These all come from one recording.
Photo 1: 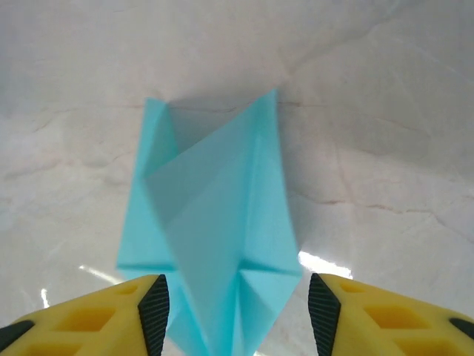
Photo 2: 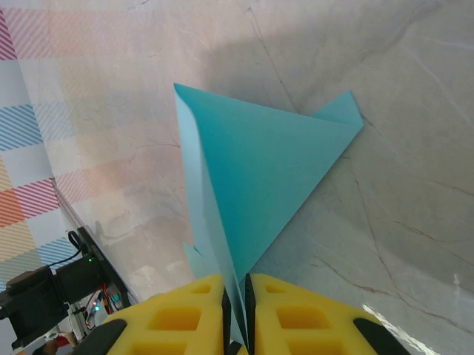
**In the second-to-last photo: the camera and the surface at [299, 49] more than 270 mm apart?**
no

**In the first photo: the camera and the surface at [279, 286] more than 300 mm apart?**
no

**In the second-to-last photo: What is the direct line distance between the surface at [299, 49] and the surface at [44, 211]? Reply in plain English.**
Best guess: 216 mm.

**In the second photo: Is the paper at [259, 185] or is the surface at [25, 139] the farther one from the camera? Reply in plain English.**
It's the surface at [25, 139].

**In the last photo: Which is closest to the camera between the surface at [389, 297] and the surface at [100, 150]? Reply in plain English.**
The surface at [389, 297] is the nearer one.

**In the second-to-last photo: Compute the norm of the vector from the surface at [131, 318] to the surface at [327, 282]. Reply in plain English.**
Best guess: 52 mm.

